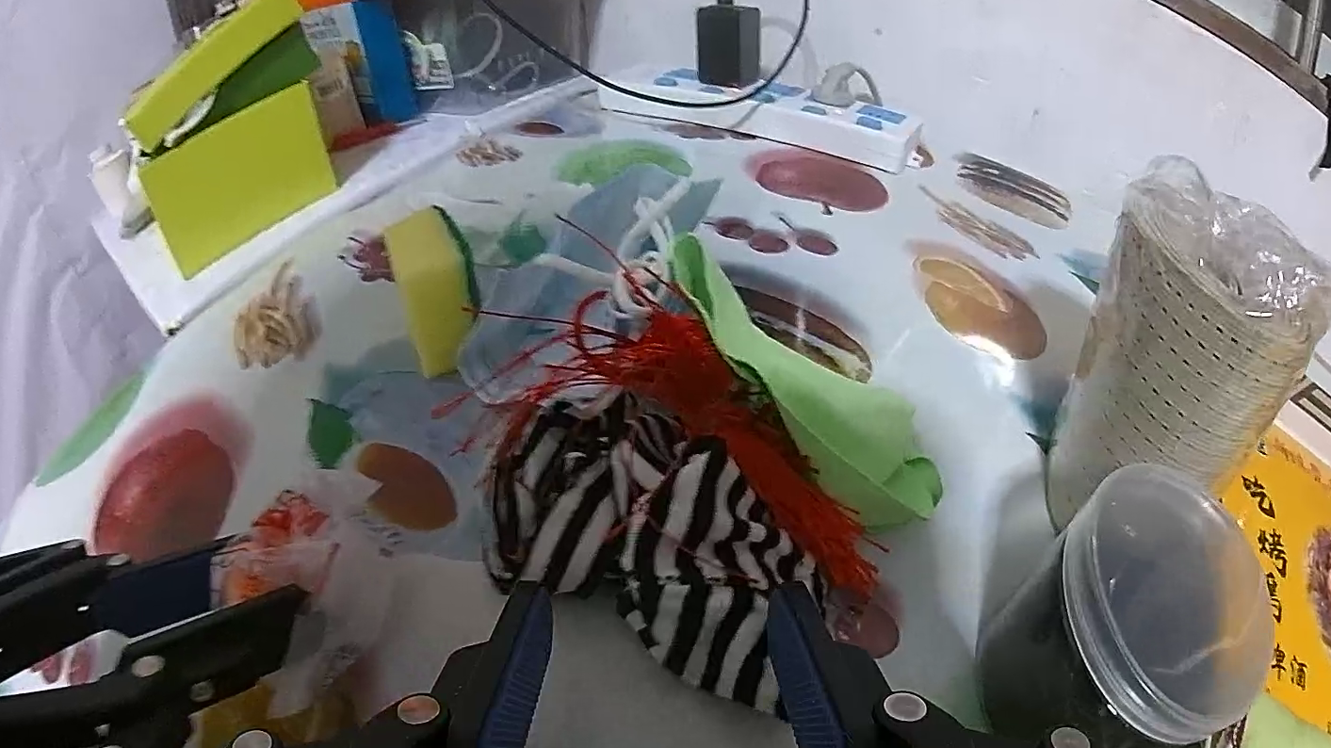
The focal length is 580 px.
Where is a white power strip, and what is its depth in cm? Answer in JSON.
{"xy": [874, 136], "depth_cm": 32.7}
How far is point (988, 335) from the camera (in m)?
0.225
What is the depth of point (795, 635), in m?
0.101
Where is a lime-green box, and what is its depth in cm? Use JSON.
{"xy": [251, 170], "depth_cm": 30.3}
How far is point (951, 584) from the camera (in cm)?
15.4
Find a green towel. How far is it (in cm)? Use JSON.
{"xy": [853, 429], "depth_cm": 14.2}
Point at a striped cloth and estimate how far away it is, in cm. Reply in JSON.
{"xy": [608, 493], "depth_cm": 14.5}
